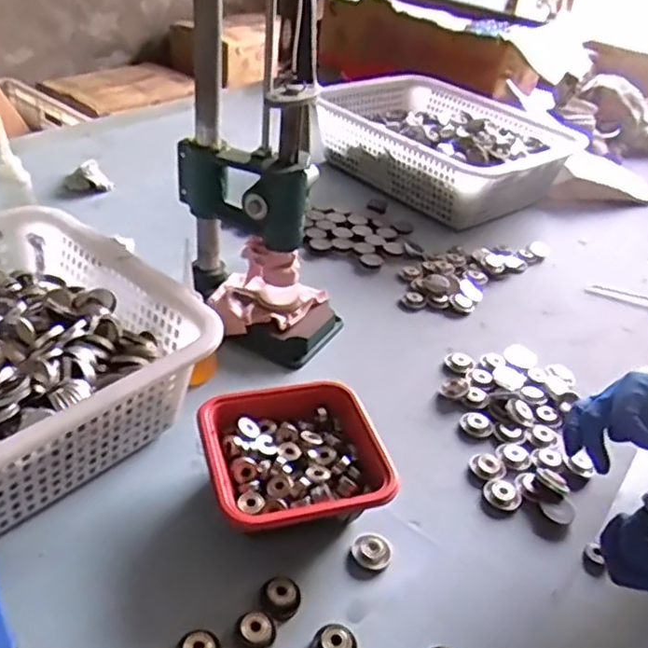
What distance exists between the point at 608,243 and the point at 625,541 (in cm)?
76.5

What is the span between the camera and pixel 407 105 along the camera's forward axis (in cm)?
135.9

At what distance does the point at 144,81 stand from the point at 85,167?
5.446ft

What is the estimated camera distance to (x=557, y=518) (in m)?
0.607

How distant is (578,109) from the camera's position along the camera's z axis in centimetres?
144.6

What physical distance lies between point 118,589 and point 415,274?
59.8cm

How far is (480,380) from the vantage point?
2.503 feet

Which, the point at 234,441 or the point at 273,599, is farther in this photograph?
the point at 234,441

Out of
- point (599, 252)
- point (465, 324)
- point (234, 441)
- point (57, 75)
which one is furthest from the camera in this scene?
point (57, 75)

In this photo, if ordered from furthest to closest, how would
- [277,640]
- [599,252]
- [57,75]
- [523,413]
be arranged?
[57,75] > [599,252] > [523,413] > [277,640]

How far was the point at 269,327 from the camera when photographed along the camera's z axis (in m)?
0.758

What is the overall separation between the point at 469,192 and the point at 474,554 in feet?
2.089

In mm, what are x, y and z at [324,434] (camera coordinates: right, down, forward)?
(1, 105, 618)

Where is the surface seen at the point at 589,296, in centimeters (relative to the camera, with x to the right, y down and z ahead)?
(38.3, -4.0, 94.7)

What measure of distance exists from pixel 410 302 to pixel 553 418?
0.258 metres

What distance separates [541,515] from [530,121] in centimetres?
88.1

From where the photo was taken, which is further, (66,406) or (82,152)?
(82,152)

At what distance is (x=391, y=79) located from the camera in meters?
1.340

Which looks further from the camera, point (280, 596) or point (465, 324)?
point (465, 324)

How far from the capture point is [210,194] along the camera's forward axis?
29.85 inches

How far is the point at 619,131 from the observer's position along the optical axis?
1402mm

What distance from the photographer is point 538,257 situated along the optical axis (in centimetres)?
103.8

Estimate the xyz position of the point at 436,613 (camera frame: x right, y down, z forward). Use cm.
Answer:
(9.1, 23.3, 52.7)
